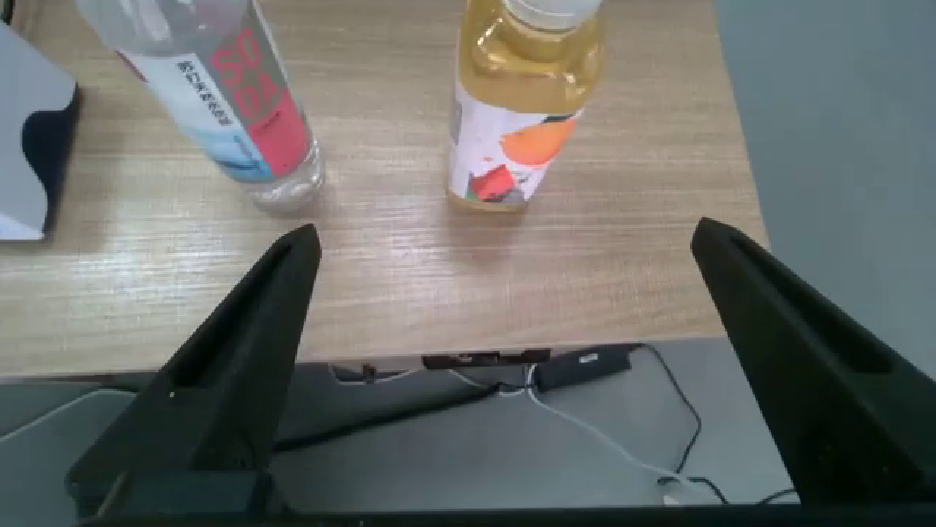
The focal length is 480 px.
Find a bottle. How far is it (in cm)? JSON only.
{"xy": [193, 44], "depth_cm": 16.6}
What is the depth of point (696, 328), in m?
0.32
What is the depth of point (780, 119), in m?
1.26
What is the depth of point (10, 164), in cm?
26.3
